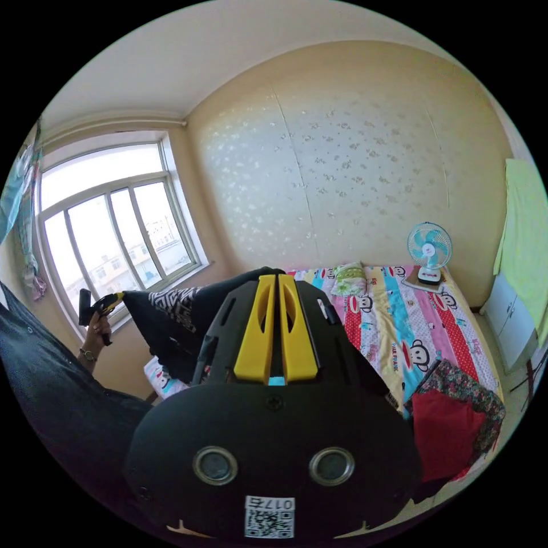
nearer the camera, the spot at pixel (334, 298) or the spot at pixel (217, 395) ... the spot at pixel (217, 395)
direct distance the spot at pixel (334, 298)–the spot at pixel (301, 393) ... 109 centimetres
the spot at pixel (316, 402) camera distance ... 4 centimetres
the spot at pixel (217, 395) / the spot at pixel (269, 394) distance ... 2 centimetres
